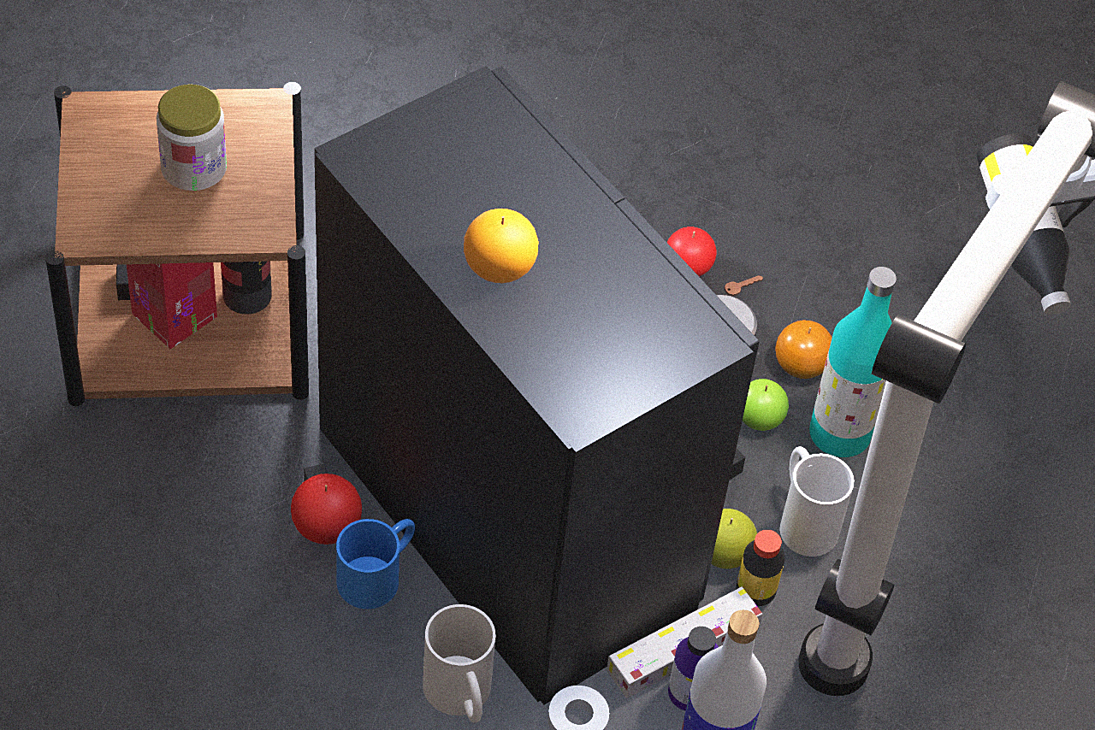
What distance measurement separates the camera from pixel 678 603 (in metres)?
2.790

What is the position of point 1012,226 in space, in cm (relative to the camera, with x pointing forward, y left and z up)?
(238.8, -44.9, 13.3)

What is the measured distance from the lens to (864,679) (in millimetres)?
2780

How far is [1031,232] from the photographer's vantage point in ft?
7.928

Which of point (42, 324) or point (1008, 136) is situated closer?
point (1008, 136)

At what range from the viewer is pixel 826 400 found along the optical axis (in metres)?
2.920

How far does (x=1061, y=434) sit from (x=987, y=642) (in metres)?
0.322

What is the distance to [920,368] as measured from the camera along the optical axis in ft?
7.311

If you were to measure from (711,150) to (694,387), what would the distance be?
90.5cm

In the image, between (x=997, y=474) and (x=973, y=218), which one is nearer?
(x=997, y=474)

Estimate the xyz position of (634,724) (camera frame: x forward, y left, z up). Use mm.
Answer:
(2748, -96, -400)

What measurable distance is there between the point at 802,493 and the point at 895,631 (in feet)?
0.643

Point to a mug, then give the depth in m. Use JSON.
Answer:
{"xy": [458, 661], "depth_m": 2.778}

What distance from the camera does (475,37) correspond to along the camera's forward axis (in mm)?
3364

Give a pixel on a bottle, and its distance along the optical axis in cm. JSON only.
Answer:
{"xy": [728, 681], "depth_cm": 253.6}

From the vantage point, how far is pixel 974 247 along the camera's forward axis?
235.8 cm

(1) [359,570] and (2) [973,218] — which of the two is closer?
(1) [359,570]

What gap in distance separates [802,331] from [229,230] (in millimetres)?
714

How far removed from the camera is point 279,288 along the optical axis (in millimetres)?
3065
